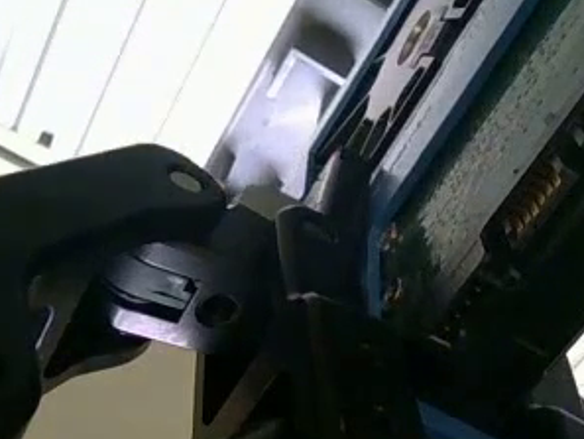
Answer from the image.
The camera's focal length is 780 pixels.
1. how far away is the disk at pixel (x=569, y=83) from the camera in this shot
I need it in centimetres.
9.7cm
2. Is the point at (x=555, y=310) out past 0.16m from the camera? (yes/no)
no
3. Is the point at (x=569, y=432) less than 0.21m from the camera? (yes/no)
yes
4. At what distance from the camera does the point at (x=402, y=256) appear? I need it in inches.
4.7in
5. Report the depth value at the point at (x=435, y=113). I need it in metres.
0.126m
